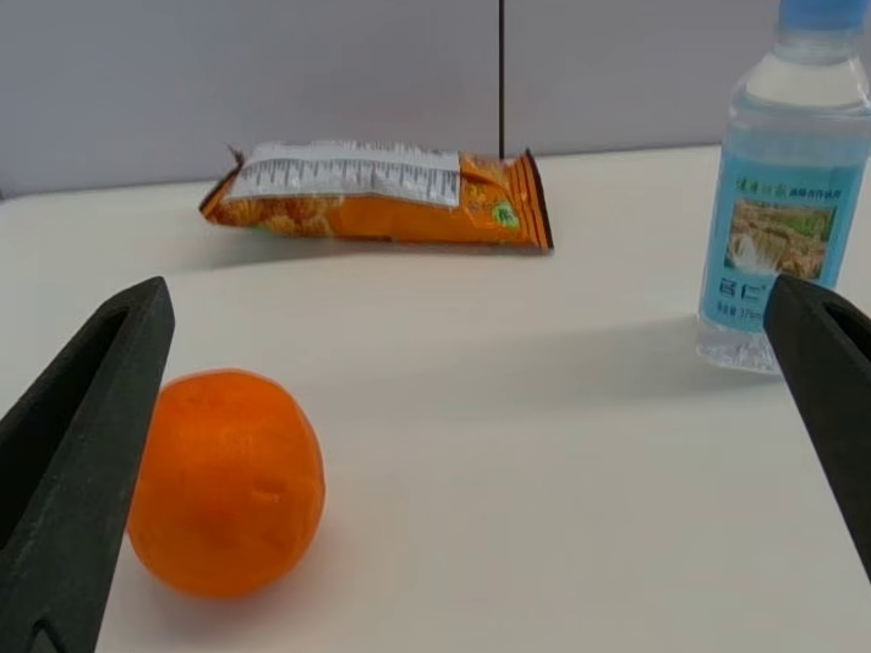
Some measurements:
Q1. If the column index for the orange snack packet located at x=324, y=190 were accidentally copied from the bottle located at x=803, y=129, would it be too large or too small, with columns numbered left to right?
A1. too large

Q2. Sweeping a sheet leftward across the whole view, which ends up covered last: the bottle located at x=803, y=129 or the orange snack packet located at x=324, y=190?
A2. the orange snack packet

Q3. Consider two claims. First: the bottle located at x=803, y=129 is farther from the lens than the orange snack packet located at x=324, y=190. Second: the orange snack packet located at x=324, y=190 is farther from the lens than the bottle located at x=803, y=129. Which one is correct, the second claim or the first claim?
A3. the second claim

